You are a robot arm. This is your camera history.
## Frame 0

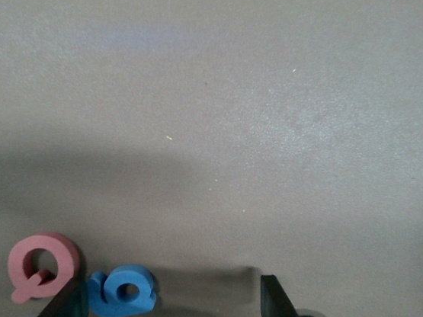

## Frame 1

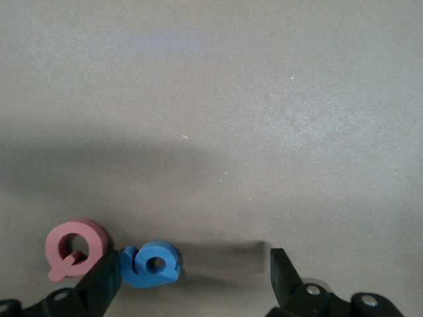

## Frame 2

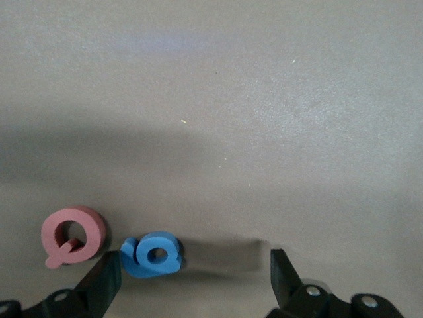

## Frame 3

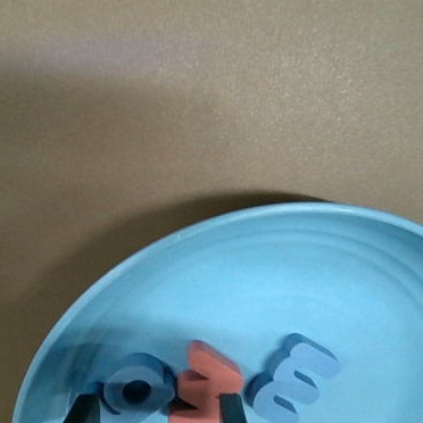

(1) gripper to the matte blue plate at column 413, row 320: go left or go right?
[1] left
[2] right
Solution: 2
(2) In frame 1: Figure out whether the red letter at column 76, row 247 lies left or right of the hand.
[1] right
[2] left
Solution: 2
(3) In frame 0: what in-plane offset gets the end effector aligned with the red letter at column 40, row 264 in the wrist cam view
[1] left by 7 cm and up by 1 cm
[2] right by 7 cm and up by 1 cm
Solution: 1
